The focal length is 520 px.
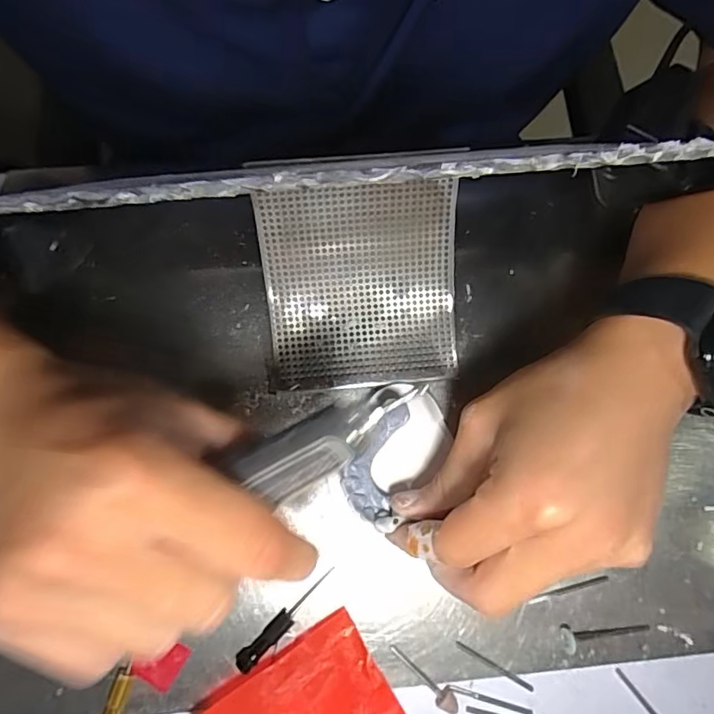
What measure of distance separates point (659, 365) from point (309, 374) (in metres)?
0.161

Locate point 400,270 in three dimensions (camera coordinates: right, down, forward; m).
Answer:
(0.022, -0.045, 0.272)

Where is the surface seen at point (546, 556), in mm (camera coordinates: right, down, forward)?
(68, 72, 188)

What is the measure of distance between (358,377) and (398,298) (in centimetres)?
4.7

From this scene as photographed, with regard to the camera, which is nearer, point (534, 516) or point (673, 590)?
point (534, 516)

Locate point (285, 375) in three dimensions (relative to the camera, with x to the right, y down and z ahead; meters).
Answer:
(-0.038, 0.010, 0.276)

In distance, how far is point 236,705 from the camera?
243 millimetres

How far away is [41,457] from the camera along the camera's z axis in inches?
5.70

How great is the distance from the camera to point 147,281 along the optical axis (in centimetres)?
28.8

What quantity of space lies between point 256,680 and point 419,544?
0.358ft

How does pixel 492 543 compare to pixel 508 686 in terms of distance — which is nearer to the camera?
pixel 492 543

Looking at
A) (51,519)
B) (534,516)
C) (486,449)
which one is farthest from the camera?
(486,449)

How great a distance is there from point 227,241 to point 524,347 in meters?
0.182

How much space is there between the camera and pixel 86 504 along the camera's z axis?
0.448 feet

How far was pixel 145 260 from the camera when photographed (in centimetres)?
28.9

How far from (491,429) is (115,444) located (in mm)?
140

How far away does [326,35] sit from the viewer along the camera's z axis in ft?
0.780

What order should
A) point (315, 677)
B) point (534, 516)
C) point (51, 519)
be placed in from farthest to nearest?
point (315, 677)
point (534, 516)
point (51, 519)

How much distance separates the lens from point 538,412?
0.197 meters

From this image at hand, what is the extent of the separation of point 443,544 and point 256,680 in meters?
0.121

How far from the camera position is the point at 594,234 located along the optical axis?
29.2cm

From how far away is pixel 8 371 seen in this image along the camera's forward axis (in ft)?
0.575

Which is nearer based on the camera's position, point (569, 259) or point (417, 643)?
point (417, 643)
